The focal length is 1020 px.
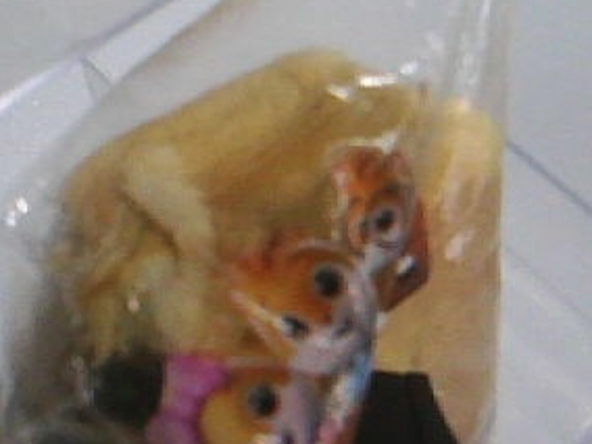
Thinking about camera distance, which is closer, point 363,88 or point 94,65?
point 363,88

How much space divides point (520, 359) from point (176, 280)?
0.800 feet

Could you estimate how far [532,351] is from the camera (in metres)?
0.325

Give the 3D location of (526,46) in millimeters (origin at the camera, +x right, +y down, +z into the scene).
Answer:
(87, -67, 391)

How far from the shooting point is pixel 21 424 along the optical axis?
99mm

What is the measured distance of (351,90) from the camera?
0.419 feet

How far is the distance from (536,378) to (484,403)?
0.158 meters

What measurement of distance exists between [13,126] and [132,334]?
287 mm

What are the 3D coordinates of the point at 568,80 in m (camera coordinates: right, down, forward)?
(0.101, -0.053, 0.383)

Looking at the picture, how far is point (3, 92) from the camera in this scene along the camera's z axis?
0.372m

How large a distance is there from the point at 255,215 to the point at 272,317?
0.015 m

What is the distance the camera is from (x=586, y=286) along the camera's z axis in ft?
1.108

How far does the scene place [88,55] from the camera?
0.381 m

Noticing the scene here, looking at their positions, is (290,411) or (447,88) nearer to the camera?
(290,411)

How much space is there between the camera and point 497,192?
0.146 meters

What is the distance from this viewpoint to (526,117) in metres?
0.374

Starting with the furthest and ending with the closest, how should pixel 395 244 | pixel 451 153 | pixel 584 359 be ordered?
1. pixel 584 359
2. pixel 451 153
3. pixel 395 244

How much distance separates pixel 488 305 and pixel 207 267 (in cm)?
6.9

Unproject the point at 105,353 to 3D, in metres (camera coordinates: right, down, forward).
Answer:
(-0.017, 0.012, 0.093)

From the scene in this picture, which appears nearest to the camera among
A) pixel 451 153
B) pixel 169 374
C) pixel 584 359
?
pixel 169 374

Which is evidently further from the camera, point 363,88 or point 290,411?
point 363,88

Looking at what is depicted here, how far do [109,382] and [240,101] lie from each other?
4.8 cm

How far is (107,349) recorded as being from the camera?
0.093 m
